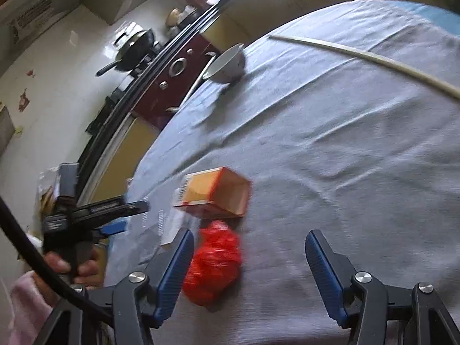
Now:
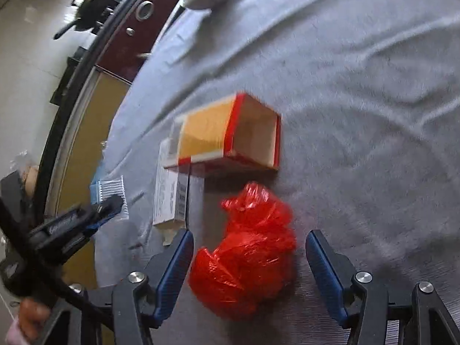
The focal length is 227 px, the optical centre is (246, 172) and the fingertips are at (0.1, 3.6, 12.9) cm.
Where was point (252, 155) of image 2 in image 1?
[228, 207]
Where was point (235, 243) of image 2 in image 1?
[204, 251]
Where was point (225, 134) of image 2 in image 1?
[210, 191]
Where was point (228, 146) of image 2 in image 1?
[210, 198]
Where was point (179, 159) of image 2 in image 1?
[183, 202]
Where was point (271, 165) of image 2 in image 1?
[238, 214]
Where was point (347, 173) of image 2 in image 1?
[280, 221]
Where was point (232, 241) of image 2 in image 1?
[203, 250]
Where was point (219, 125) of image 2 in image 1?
[209, 185]
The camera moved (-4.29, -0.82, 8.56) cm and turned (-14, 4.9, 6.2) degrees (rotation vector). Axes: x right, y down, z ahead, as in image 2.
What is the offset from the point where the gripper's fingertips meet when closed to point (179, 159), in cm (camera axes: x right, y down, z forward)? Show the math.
Same point in image 1: (183, 202)
Lens distortion: too large to triangulate
Estimated depth ≈ 15.0 cm
Right of the camera ≈ -4.6 cm
Down from the camera ≈ -0.9 cm
Offset = (right, down, depth) − fingertips = (-4.6, -0.9, 15.0) − (0.1, 3.6, 12.9) = (-4.7, -4.5, 2.1) cm
If I closed now, would that point be between the fingertips? no
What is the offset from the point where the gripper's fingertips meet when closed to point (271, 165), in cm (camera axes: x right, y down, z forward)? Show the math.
Same point in image 1: (238, 214)
Lens distortion: small
Corrected for the turn = (238, 214) rotated by (14, -4.9, -6.2) degrees = (220, 160)
Disparity in x = 220 − 271 = -51 px
Pixels from centre = 220 − 246 = -26 px
Depth = (focal length × move right − pixels from centre × move ahead) ÷ disparity = (227 × (-4.29) − (-26) × 8.56) ÷ (-51) = (-973.83 − (-222.56)) ÷ (-51) = -751.27 ÷ (-51) = 14.7 cm
Right of the camera = (x − centre x) × depth ÷ focal length = (271 − 246) × 14.7 ÷ 227 = 1.6 cm
Down from the camera = (y − centre y) × depth ÷ focal length = (165 − 172) × 14.7 ÷ 227 = -0.5 cm
Offset = (right, down, depth) − fingertips = (1.6, -0.5, 14.7) − (0.1, 3.6, 12.9) = (1.5, -4.1, 1.8) cm
If I closed now, would that point be between the fingertips? no
